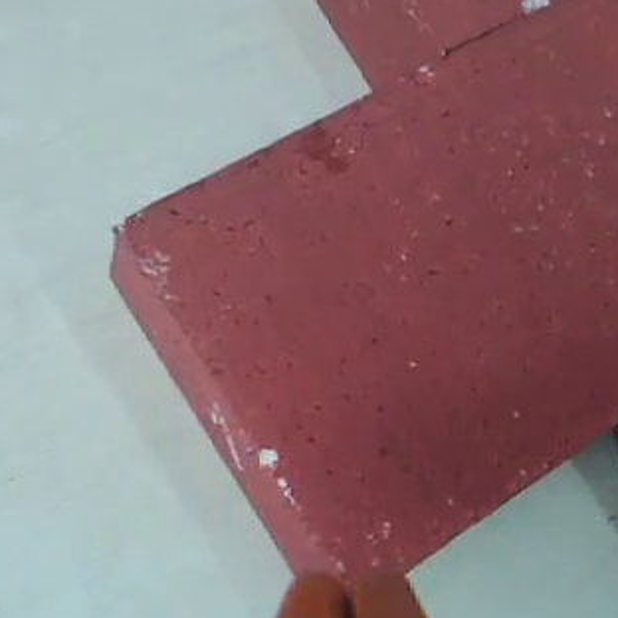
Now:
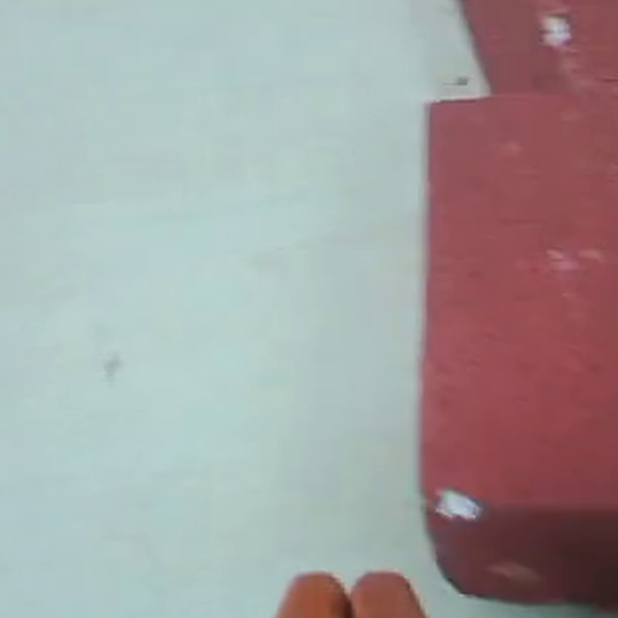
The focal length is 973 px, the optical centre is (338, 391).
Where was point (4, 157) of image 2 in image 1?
out of view
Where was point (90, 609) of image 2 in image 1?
out of view
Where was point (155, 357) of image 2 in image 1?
out of view
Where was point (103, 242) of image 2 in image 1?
out of view
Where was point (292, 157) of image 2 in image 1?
out of view
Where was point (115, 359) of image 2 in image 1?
out of view
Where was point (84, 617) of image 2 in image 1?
out of view
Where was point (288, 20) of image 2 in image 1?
out of view
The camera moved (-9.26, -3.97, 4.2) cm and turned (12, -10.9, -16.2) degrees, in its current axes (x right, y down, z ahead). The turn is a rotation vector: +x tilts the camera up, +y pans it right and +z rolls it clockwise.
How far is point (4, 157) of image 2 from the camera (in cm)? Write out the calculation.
Same point in image 1: out of view, so can't triangulate
Depth by eye ≈ 28.8 cm
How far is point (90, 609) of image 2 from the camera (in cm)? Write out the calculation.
Same point in image 1: out of view, so can't triangulate
Depth by eye ≈ 24.5 cm
